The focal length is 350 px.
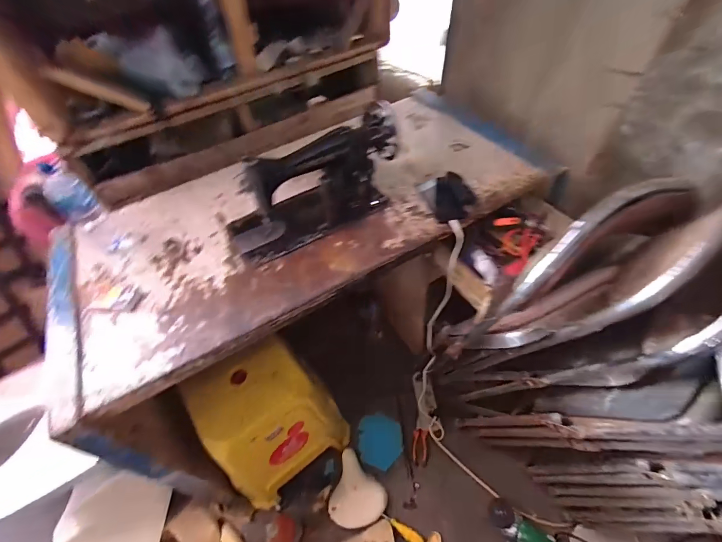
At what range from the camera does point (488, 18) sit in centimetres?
105.1

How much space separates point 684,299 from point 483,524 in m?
0.84

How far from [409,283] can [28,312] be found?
123.6 cm

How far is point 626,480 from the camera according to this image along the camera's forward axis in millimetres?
711

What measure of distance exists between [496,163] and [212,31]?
825mm

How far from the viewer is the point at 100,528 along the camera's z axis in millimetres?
923

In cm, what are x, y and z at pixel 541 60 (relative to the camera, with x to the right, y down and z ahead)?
(51.1, -59.5, 99.5)

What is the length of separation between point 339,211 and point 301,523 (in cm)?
90.9

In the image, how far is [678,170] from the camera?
2.477 feet

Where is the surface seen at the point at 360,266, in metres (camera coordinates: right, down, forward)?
(-0.002, -0.010, 0.749)

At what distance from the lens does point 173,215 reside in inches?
35.25

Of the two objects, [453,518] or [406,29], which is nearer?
[453,518]

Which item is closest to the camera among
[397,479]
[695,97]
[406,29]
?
[695,97]

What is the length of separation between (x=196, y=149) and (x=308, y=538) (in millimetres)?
1204

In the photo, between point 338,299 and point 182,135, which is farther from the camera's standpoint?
point 338,299

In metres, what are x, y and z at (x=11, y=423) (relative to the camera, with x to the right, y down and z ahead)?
(-0.568, 0.248, 0.575)

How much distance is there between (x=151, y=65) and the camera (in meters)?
0.88

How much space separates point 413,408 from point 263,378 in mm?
609

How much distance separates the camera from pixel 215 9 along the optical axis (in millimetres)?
901

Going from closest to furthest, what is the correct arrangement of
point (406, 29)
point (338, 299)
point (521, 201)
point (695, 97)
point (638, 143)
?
point (695, 97)
point (638, 143)
point (521, 201)
point (338, 299)
point (406, 29)

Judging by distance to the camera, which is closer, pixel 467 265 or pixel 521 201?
pixel 467 265

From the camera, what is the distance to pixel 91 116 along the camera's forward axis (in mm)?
899

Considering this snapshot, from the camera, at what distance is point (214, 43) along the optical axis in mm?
948
